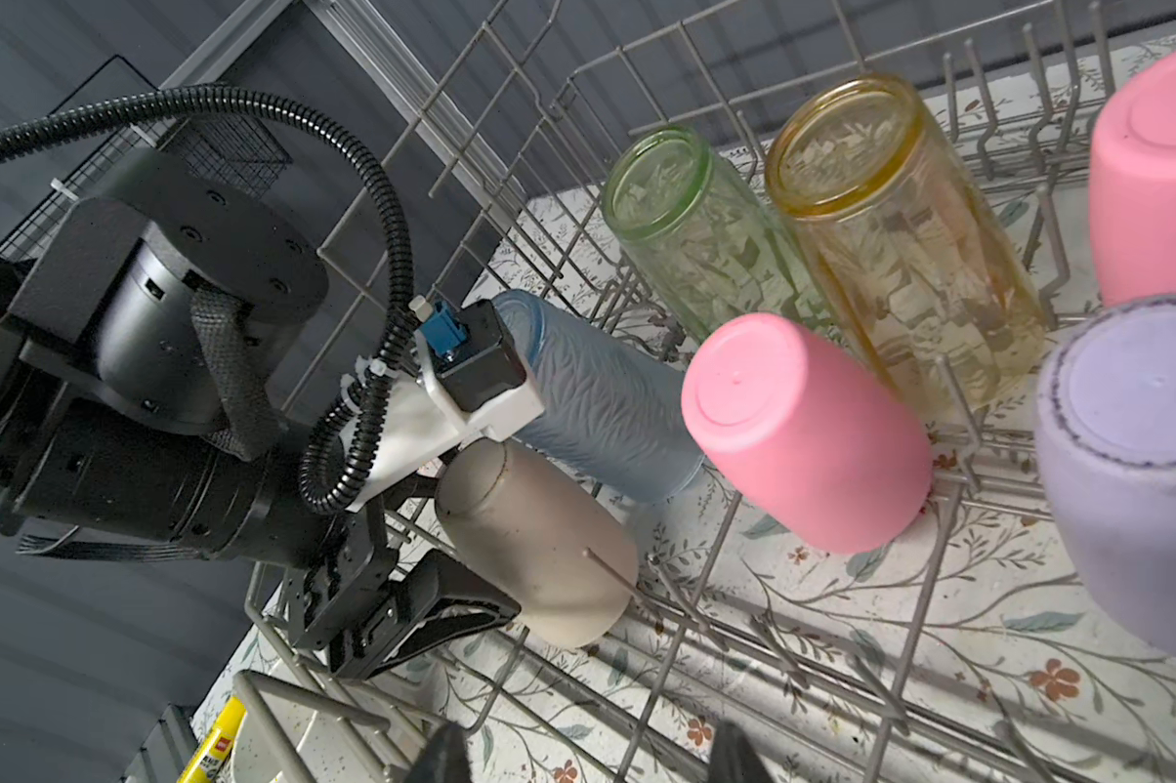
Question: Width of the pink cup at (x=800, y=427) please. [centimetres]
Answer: 6.8

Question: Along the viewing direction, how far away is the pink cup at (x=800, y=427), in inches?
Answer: 9.8

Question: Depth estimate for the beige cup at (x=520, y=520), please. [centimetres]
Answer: 32.3

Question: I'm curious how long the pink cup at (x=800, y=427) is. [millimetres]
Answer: 121

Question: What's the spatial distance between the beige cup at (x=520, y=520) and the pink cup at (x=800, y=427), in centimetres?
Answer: 14.4

